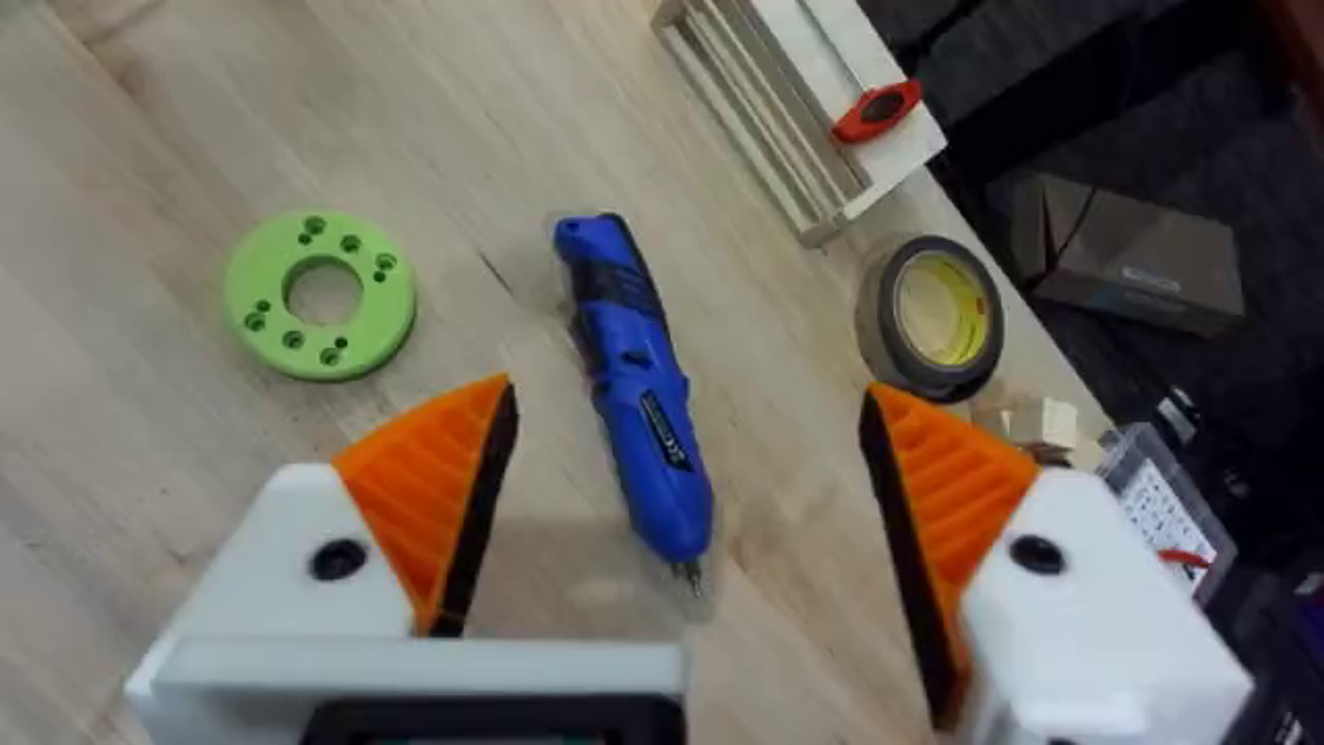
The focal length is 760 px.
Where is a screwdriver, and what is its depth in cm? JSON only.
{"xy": [636, 414], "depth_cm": 41.3}
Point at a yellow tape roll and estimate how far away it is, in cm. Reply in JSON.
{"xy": [934, 311], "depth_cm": 54.5}
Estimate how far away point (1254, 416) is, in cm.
199.0
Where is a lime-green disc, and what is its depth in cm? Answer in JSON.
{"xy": [321, 294], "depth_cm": 40.0}
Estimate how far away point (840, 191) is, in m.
0.48
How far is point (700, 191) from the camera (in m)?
0.50
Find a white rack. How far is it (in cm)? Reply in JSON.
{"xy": [797, 94], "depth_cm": 48.3}
